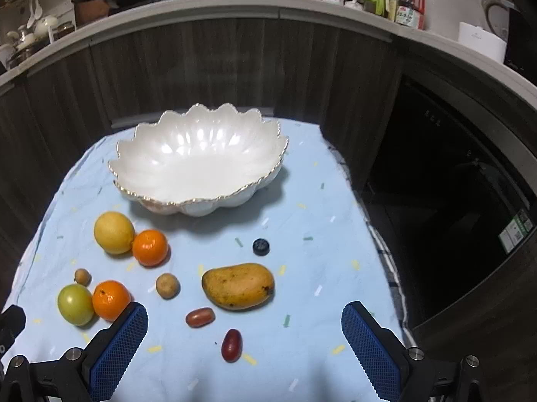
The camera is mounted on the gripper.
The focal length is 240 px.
I'm curious, is the mango wider than 0.03m?
Yep
Is the mango supposed to come closer to the camera or go farther from the camera to get to the white scalloped bowl at pixel (x=198, y=162)?
farther
Hey, how would you shift the blueberry at pixel (x=261, y=247) so it ends up where the mango at pixel (x=238, y=286) is? Use the camera's left/right, up/down and forward/back. Answer in meters.
left: 0.026 / down: 0.036 / back: 0.055
Which way, up or down in the image, would the mango have to slide to end up at the white scalloped bowl at pixel (x=198, y=162)?
up
